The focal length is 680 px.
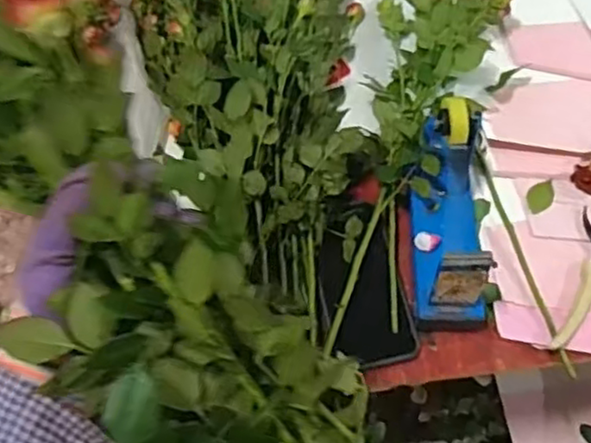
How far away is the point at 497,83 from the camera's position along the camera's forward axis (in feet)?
2.331

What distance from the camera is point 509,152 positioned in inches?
28.05

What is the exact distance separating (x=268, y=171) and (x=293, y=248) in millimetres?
82

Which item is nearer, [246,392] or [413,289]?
[246,392]

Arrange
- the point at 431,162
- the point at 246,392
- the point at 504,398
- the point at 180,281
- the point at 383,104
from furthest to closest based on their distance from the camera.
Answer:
the point at 504,398
the point at 383,104
the point at 431,162
the point at 246,392
the point at 180,281

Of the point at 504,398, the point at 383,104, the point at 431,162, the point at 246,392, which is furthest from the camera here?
the point at 504,398

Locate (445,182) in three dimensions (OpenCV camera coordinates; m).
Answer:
(0.145, -0.038, 0.655)

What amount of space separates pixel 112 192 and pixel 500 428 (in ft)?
2.972

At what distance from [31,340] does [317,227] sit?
36.8 cm

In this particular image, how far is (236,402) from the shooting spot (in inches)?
13.52

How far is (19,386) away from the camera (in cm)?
33.9

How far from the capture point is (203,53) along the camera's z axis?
698mm

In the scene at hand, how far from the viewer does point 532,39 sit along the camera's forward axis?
2.503 feet

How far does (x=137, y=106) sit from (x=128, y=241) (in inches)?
15.20

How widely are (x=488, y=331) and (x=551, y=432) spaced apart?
1.530ft

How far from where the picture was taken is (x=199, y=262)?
0.999 ft

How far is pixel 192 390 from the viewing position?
32.8cm

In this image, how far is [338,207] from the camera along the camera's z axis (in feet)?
2.230

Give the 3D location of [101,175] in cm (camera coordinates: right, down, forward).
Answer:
(-9.0, -2.1, 31.6)

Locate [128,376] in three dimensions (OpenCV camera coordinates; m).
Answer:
(-0.073, 0.068, 0.301)

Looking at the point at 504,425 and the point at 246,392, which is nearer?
the point at 246,392

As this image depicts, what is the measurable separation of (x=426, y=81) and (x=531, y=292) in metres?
0.241
